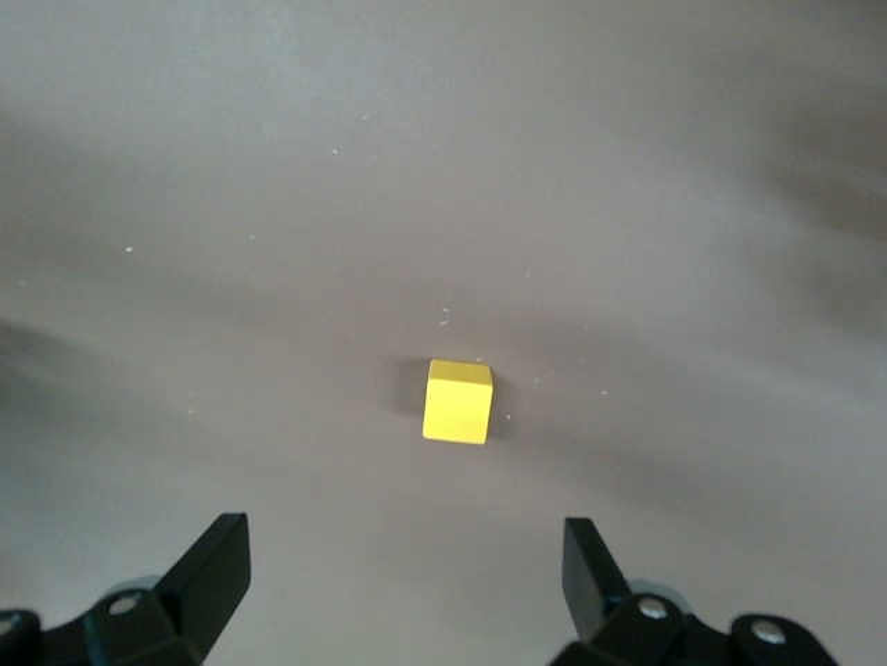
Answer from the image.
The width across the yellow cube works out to 5.0 centimeters.
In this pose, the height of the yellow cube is 5.2 centimeters.
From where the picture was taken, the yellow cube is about 40.4 centimeters away.
